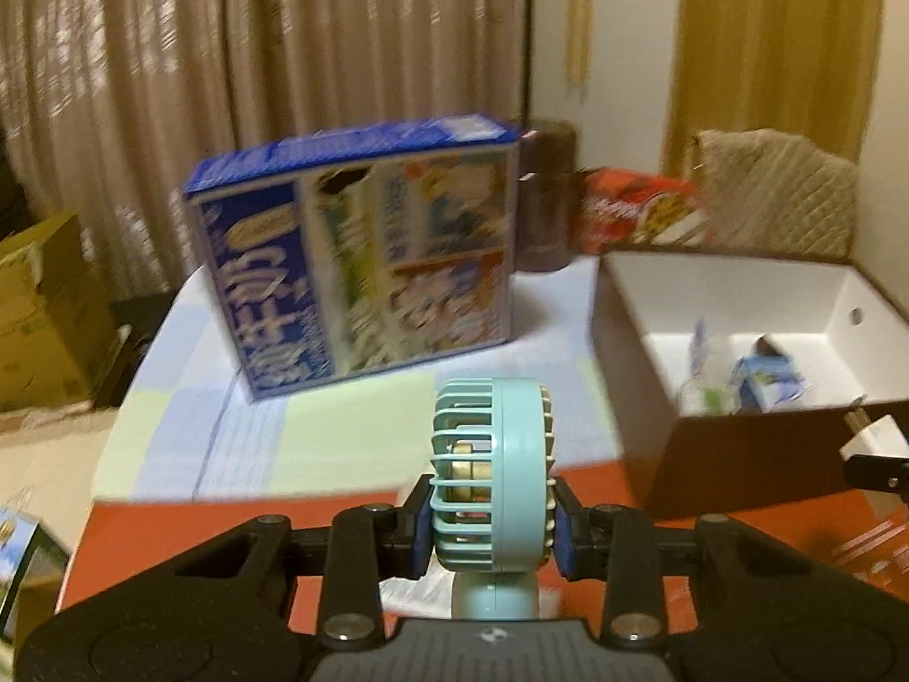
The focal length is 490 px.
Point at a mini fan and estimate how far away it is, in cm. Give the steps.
Location: (494, 496)
Edges: (431, 499), (553, 499)
Size in pixels = 553 - 431 = 122 px
Actual size: about 3.1 cm
Distance from the camera = focal length * actual size / size in pixels = 490 * 3.1 / 122 = 12.5 cm
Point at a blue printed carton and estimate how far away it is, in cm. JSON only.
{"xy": [355, 251], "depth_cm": 39.4}
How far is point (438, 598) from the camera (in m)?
0.298
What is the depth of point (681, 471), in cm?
31.6
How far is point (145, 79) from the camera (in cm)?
101.2
